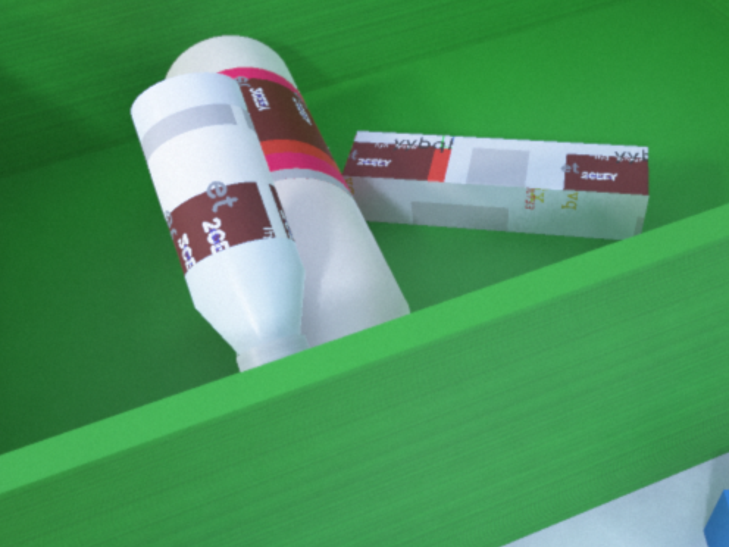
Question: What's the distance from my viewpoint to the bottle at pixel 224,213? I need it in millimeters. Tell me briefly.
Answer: Looks like 316 mm.

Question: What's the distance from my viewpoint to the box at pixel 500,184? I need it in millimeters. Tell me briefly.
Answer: Looks like 457 mm.

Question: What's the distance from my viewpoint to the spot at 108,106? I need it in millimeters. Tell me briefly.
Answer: Looks like 569 mm.

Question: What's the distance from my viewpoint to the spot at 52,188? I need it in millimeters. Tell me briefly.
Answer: Looks like 566 mm.

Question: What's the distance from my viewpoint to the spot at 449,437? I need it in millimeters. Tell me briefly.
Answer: Looks like 266 mm.

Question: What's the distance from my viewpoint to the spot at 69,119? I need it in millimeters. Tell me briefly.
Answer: Looks like 567 mm.

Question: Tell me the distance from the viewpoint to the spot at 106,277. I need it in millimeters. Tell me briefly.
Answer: It's roughly 499 mm from the lens.

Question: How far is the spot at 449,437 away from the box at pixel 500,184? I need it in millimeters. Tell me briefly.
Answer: Around 226 mm, point to point.

